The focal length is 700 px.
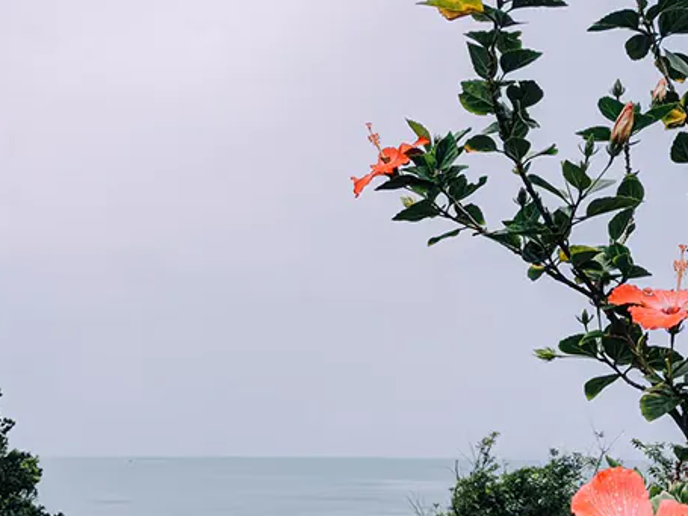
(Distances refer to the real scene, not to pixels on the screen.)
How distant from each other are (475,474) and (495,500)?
1.35 feet

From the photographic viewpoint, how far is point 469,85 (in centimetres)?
87

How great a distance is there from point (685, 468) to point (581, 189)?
35 centimetres

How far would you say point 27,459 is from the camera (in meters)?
8.02

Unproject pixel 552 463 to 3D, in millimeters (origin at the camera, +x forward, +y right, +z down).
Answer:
(9260, 2743, 2729)

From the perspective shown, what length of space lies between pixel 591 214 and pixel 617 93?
0.20 metres

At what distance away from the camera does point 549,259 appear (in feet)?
2.81

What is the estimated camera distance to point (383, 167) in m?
0.86

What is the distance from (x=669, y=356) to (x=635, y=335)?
0.04 metres

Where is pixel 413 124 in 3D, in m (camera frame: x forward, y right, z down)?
(0.91, 0.09, -0.16)

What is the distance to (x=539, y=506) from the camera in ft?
29.0

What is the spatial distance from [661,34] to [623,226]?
0.26 m

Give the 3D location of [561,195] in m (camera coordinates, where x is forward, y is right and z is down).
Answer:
(0.86, 0.26, -0.07)

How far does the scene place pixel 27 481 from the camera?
7.80 metres

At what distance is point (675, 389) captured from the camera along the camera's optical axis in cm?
77

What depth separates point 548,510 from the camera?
28.8 feet

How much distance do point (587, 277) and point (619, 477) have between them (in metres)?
0.28

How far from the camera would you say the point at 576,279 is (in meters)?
0.86
